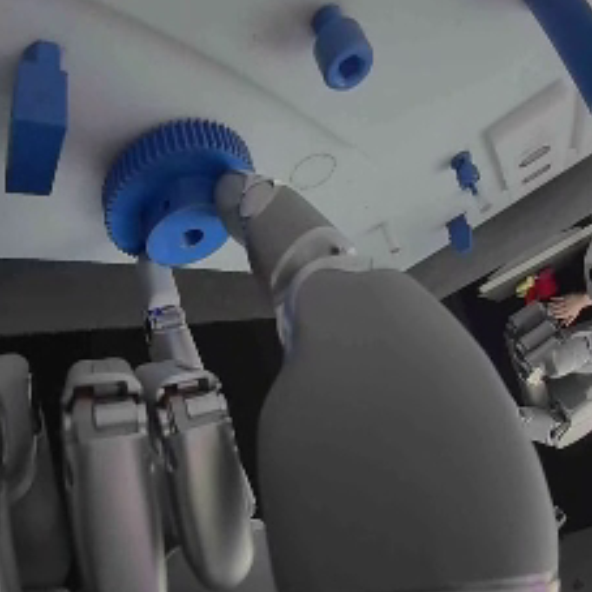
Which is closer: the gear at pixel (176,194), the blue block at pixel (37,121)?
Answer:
The blue block.
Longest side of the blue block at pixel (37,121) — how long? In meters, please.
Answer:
0.032 m.
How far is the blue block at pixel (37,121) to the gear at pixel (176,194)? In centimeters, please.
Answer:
6.2 cm.
